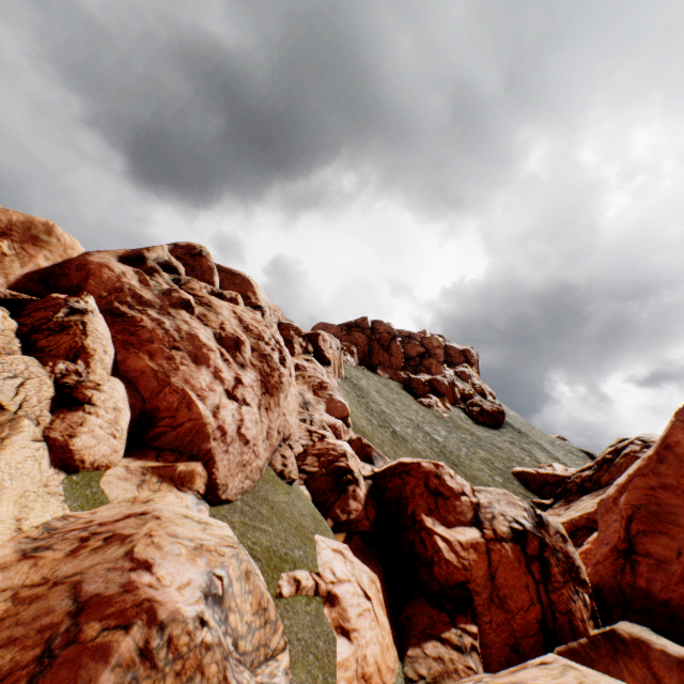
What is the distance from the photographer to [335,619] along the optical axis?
848cm

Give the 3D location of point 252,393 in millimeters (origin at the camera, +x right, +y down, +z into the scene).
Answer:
(-3011, 1749, 11539)

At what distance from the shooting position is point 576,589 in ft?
43.6

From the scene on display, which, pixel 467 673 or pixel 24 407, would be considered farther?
pixel 467 673

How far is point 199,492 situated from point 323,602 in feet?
13.9

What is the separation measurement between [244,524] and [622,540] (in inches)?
726

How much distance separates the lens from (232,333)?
1237 cm

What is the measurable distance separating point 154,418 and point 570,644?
1404cm

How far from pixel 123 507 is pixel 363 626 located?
21.4 ft

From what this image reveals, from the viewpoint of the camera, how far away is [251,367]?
12.2m

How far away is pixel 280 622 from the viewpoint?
5.22 m

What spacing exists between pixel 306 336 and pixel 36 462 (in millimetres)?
36918

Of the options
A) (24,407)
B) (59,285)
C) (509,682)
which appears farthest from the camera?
(59,285)

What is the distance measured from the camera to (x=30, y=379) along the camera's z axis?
7.34 meters

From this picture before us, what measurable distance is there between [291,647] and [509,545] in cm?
964

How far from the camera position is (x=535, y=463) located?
164ft

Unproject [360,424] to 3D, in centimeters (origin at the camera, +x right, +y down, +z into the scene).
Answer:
(191, 847, 3497)

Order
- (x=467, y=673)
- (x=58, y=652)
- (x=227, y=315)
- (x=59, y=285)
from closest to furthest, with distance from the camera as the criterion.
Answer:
(x=58, y=652), (x=467, y=673), (x=59, y=285), (x=227, y=315)

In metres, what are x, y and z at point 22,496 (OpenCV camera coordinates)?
(-5.31, 2.57, 5.69)

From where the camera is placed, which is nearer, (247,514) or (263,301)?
(247,514)

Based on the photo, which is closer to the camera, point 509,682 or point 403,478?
point 509,682

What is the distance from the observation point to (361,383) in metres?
51.5

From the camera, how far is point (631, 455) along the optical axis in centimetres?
2931
